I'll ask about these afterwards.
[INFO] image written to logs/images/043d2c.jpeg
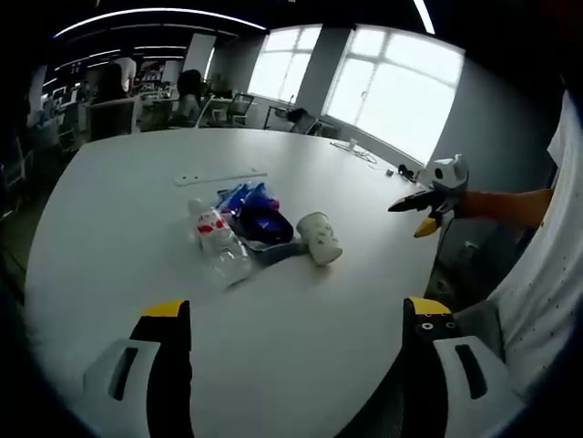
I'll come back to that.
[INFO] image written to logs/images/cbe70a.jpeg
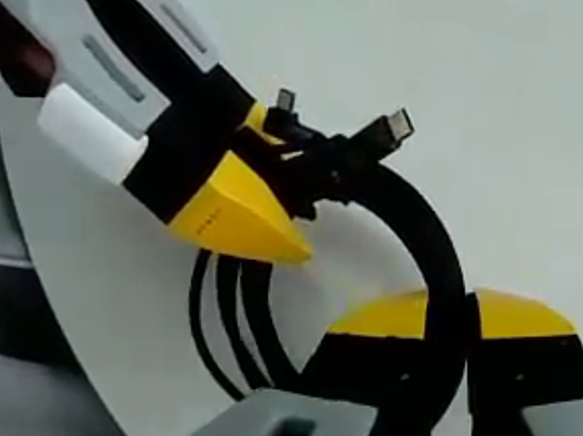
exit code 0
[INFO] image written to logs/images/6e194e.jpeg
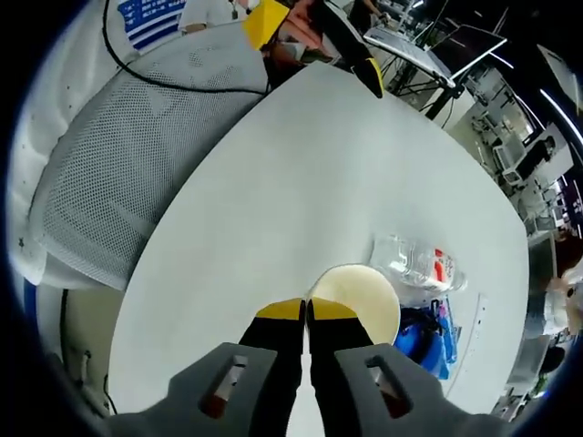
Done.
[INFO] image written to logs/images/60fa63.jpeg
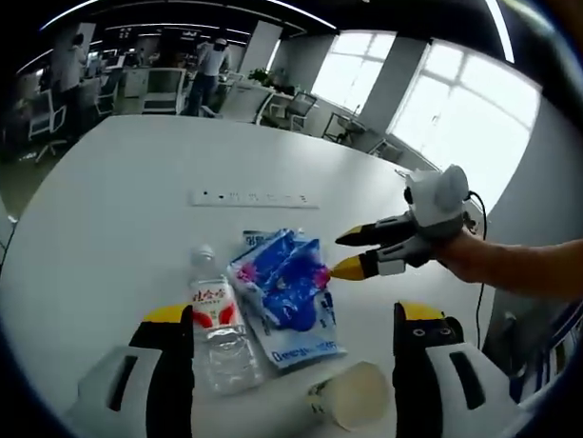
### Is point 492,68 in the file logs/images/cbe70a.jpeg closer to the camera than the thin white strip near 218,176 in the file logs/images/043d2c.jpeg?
Yes

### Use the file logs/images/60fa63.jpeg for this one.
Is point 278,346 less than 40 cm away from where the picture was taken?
Yes

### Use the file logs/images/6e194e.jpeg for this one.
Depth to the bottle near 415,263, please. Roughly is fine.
Roughly 19 cm

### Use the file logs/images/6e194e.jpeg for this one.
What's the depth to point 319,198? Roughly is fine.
Roughly 25 cm

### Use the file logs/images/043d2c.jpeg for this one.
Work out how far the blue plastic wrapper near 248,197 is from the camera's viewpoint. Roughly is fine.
Roughly 39 cm

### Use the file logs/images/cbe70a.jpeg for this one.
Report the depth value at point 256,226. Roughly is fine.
Roughly 13 cm

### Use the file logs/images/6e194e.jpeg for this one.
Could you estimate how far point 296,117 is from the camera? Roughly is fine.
Roughly 31 cm

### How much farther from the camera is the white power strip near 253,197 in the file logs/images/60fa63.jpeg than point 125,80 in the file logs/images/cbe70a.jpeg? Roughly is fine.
30 cm

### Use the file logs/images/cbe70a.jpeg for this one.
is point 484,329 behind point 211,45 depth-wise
No

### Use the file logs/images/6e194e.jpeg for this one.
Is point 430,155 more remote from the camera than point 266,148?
Yes

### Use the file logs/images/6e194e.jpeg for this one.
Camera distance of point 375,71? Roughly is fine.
Roughly 17 cm

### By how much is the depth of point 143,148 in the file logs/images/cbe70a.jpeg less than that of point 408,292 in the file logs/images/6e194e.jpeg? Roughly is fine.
10 cm

